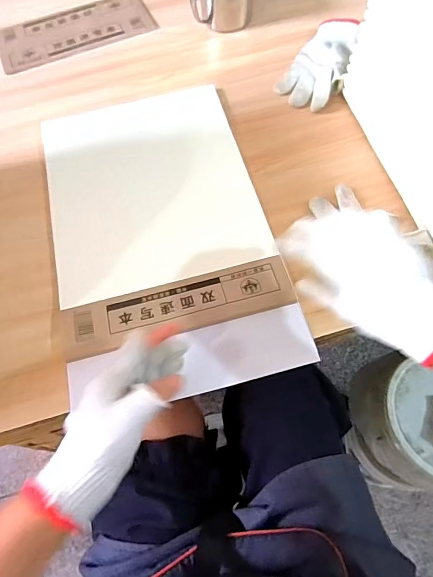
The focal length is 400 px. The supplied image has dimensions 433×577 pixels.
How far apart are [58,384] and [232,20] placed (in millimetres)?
635

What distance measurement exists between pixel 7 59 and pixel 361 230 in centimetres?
65.6

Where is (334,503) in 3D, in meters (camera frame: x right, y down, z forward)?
(0.136, 0.249, 0.465)

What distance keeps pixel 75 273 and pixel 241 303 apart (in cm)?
19.9

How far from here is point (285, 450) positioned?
0.503m

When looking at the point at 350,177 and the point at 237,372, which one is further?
the point at 350,177

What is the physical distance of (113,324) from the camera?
44.6cm

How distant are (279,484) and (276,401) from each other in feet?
0.321

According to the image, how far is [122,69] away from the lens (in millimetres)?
653

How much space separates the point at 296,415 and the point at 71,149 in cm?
47.8

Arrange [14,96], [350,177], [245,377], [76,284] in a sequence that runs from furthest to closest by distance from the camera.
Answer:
[14,96] > [350,177] > [76,284] > [245,377]

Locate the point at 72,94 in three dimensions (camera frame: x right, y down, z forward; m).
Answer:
(-0.227, -0.306, 0.634)

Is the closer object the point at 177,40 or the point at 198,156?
the point at 198,156

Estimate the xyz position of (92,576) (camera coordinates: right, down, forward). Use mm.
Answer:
(-137, 318, 444)

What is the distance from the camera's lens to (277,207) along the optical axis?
50.8 cm

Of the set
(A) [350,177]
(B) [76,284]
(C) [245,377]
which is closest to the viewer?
(C) [245,377]

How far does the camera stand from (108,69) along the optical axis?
25.69 inches

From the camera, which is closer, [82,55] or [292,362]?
[292,362]

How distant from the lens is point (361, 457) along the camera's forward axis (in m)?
0.947

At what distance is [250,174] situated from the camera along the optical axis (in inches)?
21.03

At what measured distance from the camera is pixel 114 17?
699mm

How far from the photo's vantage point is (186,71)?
2.108ft

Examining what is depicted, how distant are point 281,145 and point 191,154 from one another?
4.95 inches
